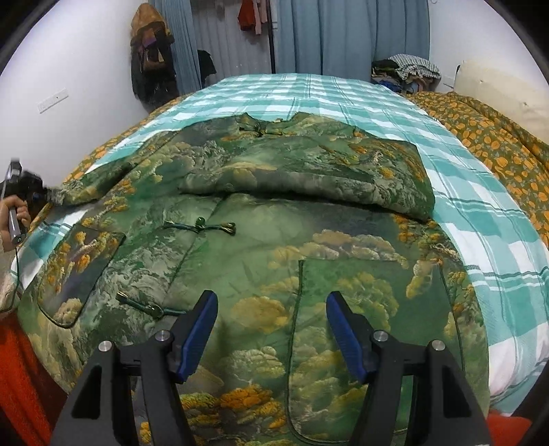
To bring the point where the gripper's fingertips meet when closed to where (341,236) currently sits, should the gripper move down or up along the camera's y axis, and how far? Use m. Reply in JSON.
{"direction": "up", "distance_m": 0.037}

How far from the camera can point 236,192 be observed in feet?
0.791

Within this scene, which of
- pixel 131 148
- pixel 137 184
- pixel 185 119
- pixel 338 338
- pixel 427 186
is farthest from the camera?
pixel 185 119

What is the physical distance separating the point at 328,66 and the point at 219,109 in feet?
5.946

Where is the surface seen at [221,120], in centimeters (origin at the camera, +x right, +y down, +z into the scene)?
(-11.7, -26.9, 42.4)

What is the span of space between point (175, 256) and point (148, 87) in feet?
8.406

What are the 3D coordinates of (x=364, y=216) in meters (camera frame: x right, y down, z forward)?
(0.095, -0.022, 0.205)

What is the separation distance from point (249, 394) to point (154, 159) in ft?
1.289

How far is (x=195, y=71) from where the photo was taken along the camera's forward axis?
1.863 metres

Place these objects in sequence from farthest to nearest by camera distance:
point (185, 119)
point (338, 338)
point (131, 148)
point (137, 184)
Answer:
point (185, 119), point (131, 148), point (137, 184), point (338, 338)

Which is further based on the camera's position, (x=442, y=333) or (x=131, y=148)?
(x=131, y=148)

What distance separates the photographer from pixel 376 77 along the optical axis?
1492mm

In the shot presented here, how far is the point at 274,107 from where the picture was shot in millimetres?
593

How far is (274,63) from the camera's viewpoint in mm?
1842

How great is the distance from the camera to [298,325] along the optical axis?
0.434ft

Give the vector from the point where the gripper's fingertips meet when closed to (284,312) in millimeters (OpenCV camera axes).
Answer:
(7, 15, 10)

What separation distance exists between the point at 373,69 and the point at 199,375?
248.1 centimetres

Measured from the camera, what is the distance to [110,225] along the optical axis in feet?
0.701

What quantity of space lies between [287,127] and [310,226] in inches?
11.39

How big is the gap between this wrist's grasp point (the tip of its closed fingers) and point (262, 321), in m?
0.023

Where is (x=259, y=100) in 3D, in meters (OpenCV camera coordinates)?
(-0.049, -0.519, 0.679)

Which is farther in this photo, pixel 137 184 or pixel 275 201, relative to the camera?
pixel 137 184

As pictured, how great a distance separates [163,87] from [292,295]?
8.653ft

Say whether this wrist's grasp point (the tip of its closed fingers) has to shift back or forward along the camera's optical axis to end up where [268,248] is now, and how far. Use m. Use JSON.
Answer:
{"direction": "forward", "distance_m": 0.049}

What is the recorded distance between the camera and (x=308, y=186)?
0.732ft

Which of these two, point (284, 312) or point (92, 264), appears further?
point (92, 264)

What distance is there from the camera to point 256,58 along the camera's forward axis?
247.0 cm
